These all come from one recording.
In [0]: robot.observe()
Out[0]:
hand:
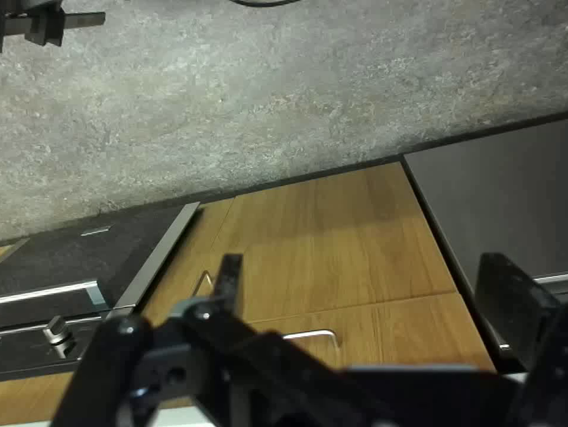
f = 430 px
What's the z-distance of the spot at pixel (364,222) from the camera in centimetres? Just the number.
87.3
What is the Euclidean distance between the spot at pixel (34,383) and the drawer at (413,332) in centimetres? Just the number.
59.1
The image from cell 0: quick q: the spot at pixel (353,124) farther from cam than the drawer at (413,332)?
Yes
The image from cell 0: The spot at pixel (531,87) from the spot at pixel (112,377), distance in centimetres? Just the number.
132.0
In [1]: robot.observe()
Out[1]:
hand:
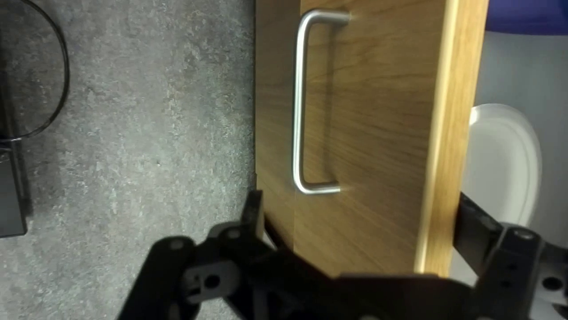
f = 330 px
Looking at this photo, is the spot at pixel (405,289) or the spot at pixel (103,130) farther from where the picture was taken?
spot at pixel (103,130)
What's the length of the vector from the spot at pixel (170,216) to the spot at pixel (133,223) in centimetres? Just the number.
10.1
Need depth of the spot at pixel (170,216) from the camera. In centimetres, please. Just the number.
96.2
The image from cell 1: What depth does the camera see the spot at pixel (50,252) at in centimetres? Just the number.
88.5
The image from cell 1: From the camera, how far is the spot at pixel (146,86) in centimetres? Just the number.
86.8
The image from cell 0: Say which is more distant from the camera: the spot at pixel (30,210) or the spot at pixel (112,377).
spot at pixel (30,210)
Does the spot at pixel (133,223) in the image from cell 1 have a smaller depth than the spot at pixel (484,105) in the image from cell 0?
Yes
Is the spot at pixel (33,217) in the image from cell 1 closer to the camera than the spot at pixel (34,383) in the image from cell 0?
No
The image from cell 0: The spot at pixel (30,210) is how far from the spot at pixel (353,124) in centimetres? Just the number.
108.7
